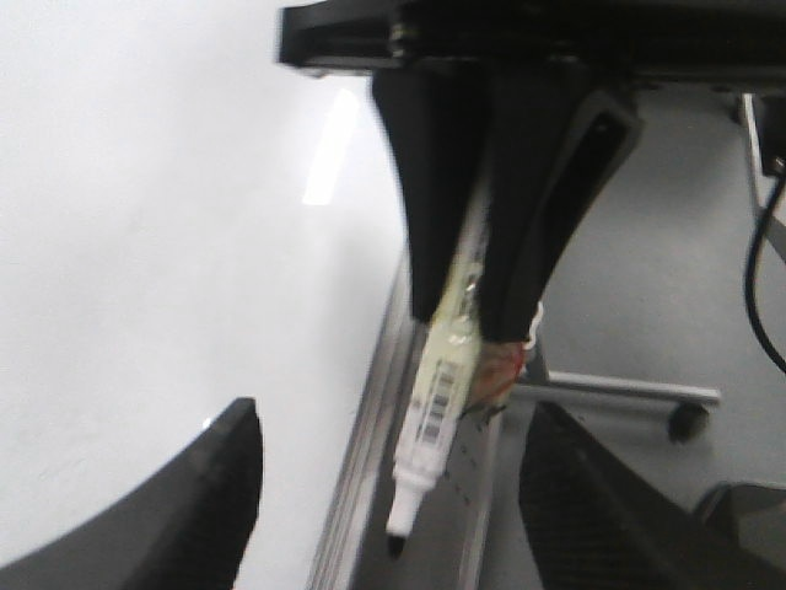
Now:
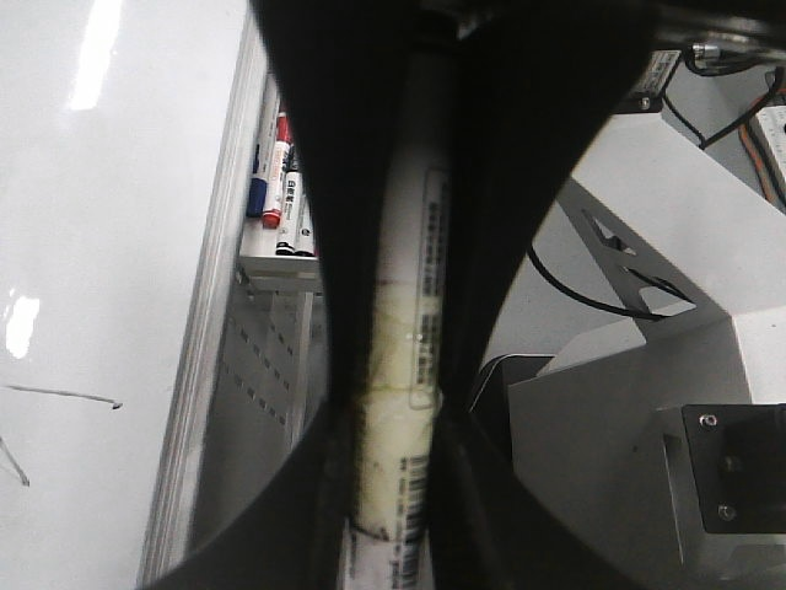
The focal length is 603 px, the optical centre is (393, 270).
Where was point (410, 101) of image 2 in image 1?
moved
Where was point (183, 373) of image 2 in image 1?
[365, 399]
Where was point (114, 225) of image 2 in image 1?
[321, 256]
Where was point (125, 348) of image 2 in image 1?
[317, 367]
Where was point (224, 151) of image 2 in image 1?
hidden
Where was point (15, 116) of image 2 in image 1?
[255, 160]
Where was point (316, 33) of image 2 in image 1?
moved
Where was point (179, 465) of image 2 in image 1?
[352, 489]
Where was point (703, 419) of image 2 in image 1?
out of view
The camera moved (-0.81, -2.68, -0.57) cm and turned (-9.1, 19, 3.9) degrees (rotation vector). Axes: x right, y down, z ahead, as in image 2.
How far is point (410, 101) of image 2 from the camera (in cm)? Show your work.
In image 1: it moved, so can't triangulate
Depth ~ 8.4 cm
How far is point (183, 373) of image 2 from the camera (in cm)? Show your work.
In image 1: (365, 399)
Lens distortion: small
With the camera's turn undone = (365, 399) rotated by (9.1, -19, -3.9) degrees = (163, 315)
Disparity in y = 315 - 373 = -58 px
Pixels from centre = 315 - 270 = 45 px
Depth = (focal length * move down - pixels from centre * move ahead) / disparity = (603 * (-2.68) - 45 * (-0.57)) / (-58) = (-1616.04 - (-25.65)) / (-58) = -1590.39 / (-58) = 27.4 cm
